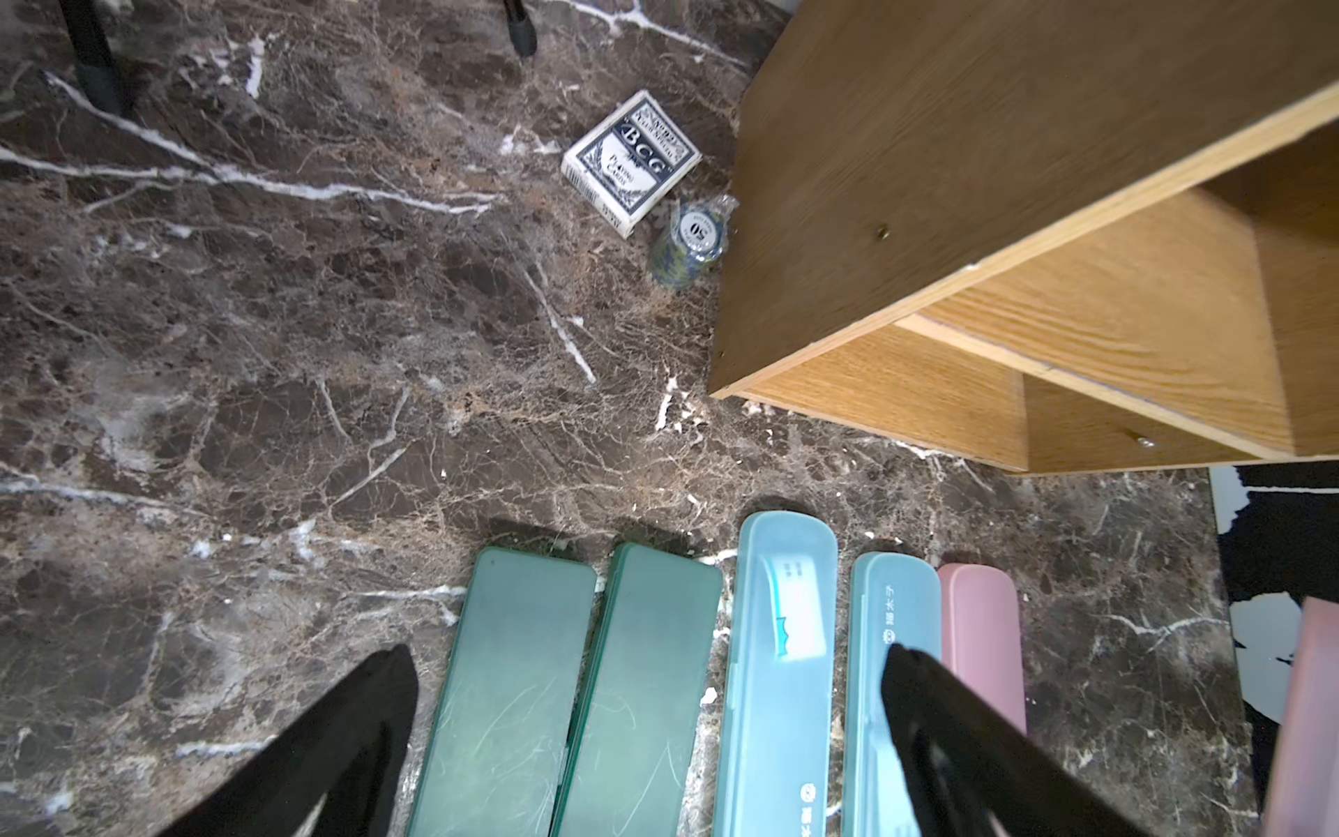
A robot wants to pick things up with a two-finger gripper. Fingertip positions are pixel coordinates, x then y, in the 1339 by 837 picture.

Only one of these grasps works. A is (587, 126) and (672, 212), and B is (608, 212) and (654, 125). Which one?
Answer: A

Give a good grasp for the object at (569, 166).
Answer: [[589, 123], [672, 212]]

